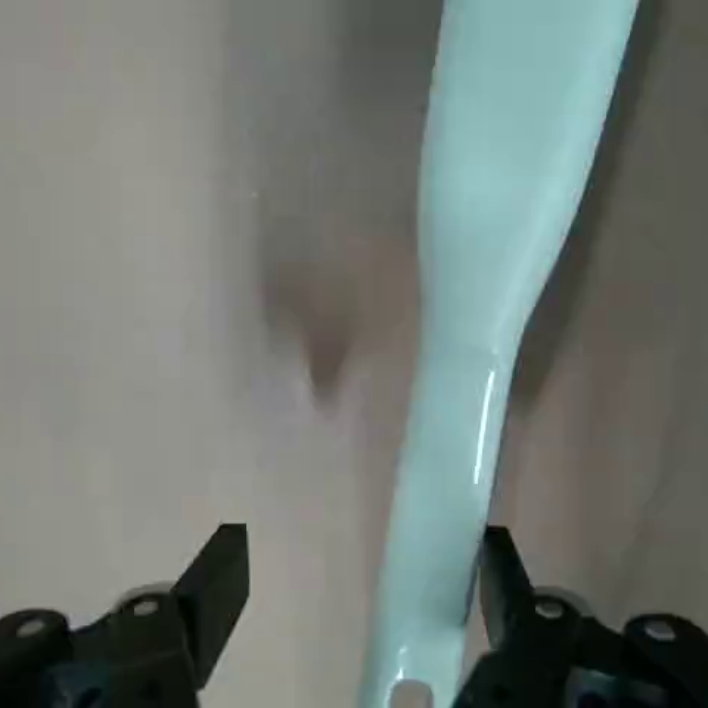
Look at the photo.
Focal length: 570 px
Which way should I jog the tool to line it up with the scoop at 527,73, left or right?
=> Looks like right.
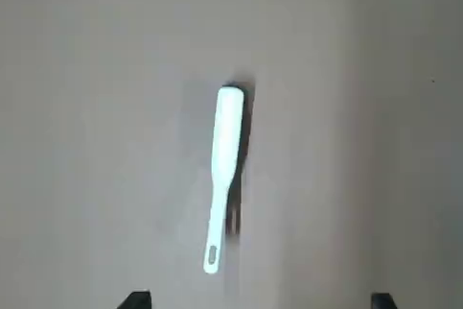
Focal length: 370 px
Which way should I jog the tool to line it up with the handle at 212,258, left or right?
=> Looks like left.
